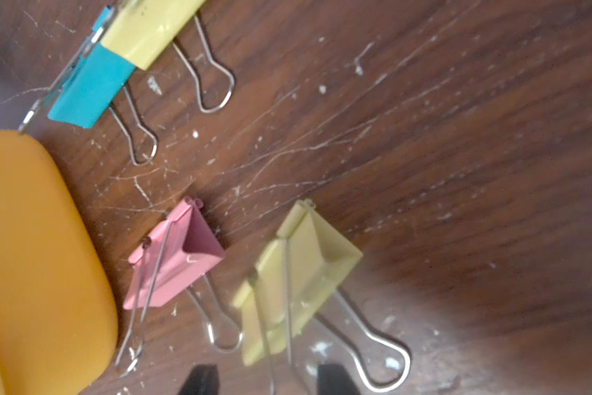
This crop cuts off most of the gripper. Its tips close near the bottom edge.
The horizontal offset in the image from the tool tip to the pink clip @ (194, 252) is 2.4 centimeters left.
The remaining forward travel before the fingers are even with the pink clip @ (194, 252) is 5.3 centimeters.
